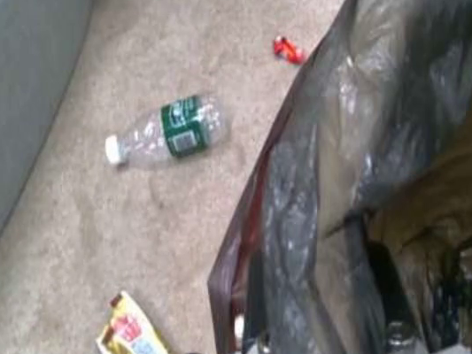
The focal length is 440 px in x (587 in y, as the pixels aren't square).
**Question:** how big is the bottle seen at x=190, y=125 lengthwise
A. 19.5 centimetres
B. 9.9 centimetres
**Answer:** A. 19.5 centimetres

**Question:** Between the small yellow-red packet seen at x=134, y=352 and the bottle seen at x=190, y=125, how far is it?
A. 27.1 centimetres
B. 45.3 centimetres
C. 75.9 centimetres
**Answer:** A. 27.1 centimetres

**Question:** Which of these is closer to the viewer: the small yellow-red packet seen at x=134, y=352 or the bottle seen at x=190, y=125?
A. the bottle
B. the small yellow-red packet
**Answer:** B. the small yellow-red packet

